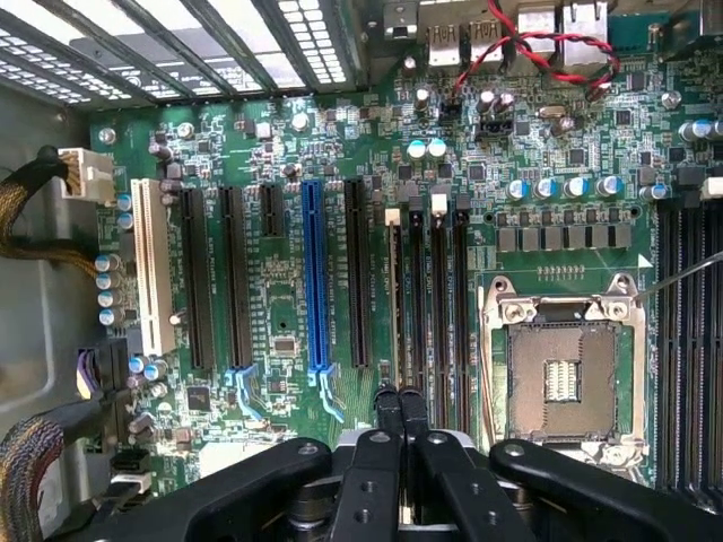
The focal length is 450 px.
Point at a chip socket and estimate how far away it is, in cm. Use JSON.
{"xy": [560, 361], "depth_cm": 21.2}
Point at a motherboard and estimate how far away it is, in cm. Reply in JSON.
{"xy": [314, 251], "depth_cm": 21.4}
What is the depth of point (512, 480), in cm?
9.8
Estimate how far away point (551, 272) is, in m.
0.210
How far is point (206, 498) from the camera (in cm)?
8.3
